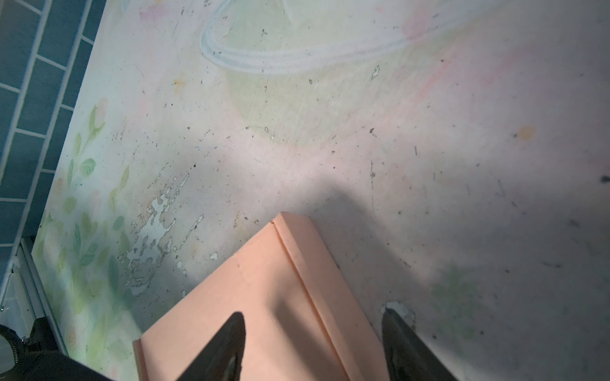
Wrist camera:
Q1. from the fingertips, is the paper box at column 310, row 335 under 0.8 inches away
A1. Yes.

